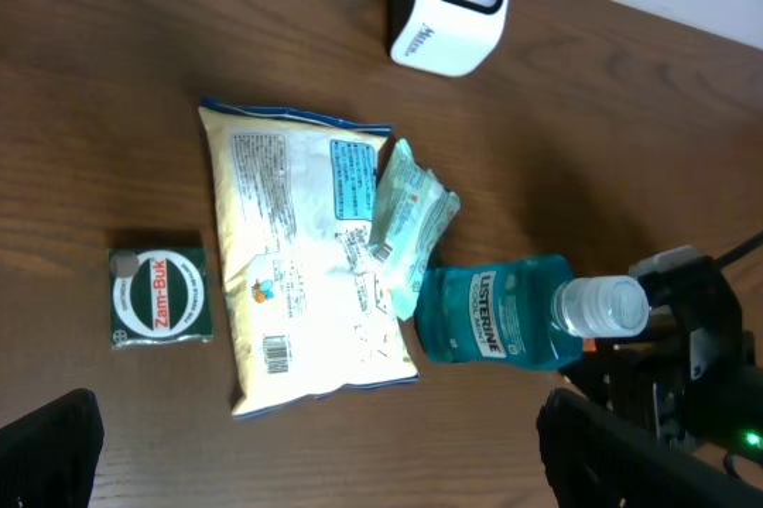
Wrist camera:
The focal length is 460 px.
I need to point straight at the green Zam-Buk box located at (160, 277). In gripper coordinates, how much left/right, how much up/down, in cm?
9.9 cm left; 7.0 cm down
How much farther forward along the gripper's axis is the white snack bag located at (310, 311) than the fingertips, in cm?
18.8 cm
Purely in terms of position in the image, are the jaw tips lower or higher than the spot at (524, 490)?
higher
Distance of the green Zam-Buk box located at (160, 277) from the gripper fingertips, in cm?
22.2 cm
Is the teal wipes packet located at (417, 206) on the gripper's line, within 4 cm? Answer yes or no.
no
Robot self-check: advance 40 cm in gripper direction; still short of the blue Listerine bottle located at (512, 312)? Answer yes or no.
no
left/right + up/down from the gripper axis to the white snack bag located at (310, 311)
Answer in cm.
0.4 cm left; 9.7 cm down
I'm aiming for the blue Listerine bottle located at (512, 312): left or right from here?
right
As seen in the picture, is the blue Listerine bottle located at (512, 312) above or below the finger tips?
above
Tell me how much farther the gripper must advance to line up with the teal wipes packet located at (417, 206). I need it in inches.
10.6 in
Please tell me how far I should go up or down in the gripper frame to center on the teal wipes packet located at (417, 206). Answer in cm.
5.3 cm down
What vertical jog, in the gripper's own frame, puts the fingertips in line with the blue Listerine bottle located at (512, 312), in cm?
8.8 cm down
